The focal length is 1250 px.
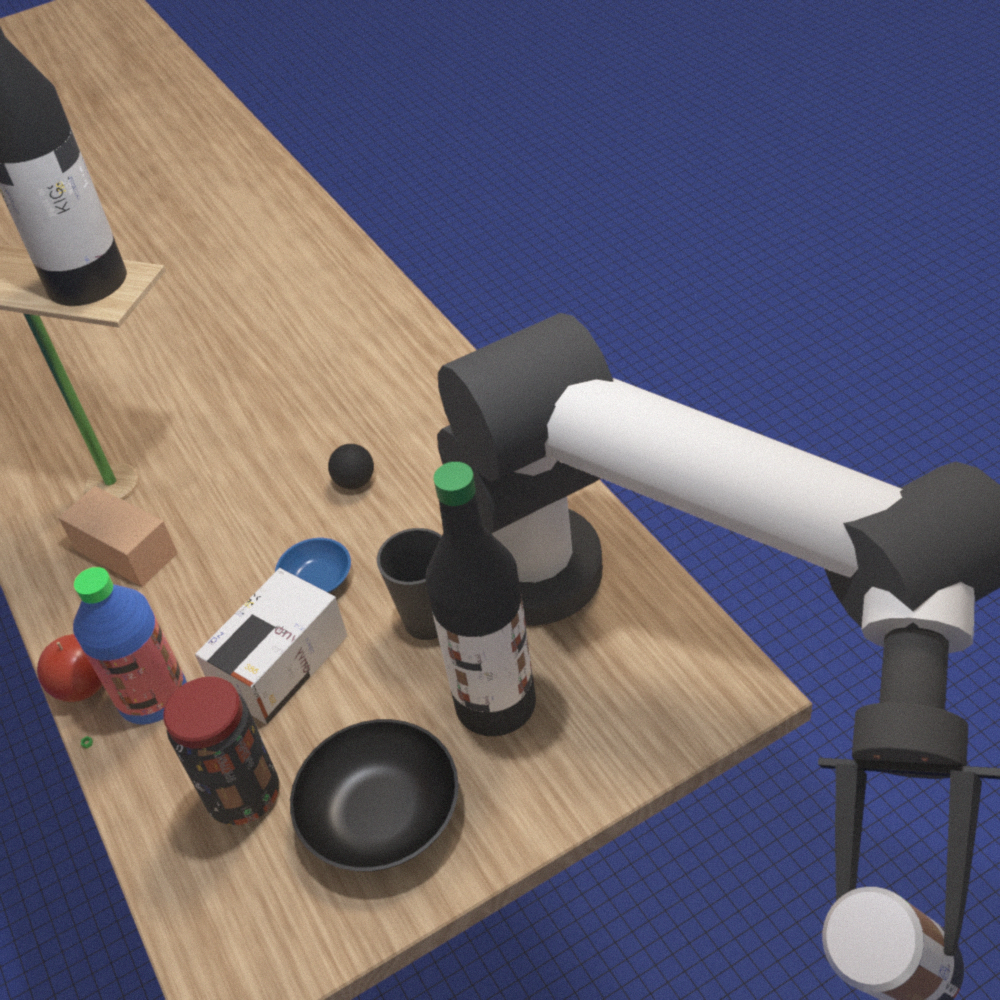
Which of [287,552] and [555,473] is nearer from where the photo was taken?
[555,473]

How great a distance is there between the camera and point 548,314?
263.7 cm

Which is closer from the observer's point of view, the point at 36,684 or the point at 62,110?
the point at 62,110

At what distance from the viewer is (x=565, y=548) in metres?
1.200

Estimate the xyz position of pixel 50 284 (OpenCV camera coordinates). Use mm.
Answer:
(-409, -196, 1138)

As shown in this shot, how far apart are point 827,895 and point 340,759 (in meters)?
0.896

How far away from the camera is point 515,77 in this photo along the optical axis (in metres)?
3.336

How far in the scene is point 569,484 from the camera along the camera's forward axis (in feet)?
3.662

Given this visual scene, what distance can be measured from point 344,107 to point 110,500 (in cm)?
225.7

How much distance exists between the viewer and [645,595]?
1.226 metres

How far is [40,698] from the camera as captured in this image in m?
2.083

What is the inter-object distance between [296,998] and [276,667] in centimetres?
29.1

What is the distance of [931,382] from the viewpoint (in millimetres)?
2378

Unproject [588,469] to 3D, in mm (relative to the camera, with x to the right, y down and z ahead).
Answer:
(72, -25, 1023)

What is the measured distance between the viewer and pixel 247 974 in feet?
3.297

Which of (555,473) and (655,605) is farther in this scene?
(655,605)

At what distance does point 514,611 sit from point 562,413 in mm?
168

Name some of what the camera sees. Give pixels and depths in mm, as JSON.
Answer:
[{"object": "ball", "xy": [350, 466], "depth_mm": 1332}, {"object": "bottle", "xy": [478, 613], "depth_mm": 1002}]
